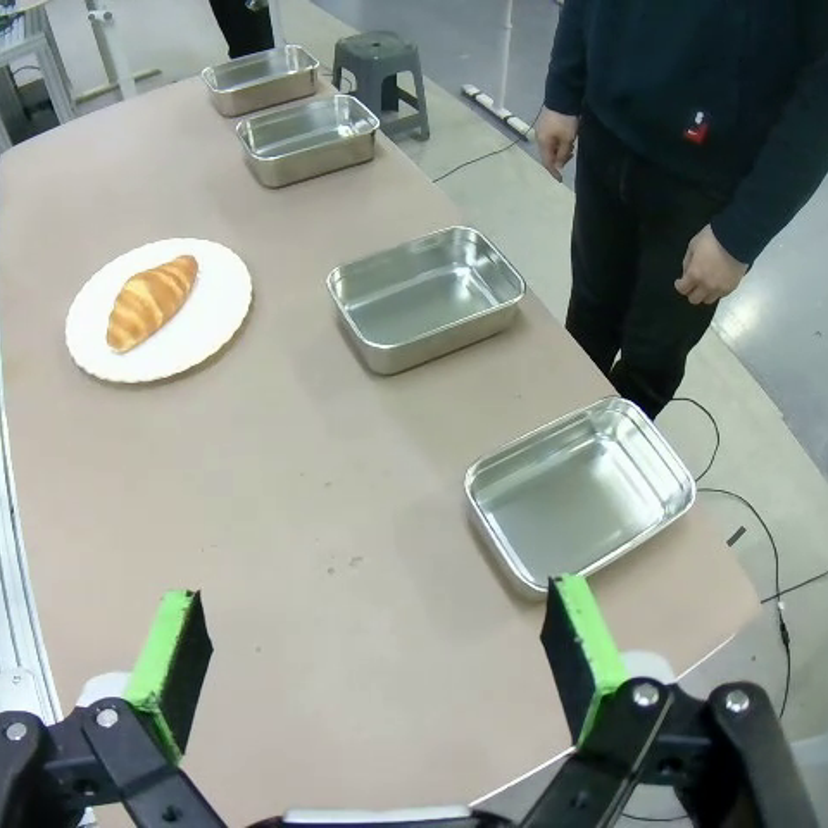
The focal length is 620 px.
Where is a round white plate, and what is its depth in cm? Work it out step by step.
Location: (221, 297)
Edge pixels: (71, 353), (245, 266)
Size in pixels = √((245 − 71)² + (353 − 266)²) = 195 px
Actual size ≈ 22.3 cm
Depth = focal length × actual size ÷ size in pixels = 620 × 22.3 ÷ 195 = 70.9 cm
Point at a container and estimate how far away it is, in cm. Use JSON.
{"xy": [442, 292], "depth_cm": 66.9}
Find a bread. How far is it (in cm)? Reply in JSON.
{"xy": [152, 297], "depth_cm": 65.0}
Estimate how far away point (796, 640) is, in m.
1.180
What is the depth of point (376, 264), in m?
0.646
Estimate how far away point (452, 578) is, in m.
0.499
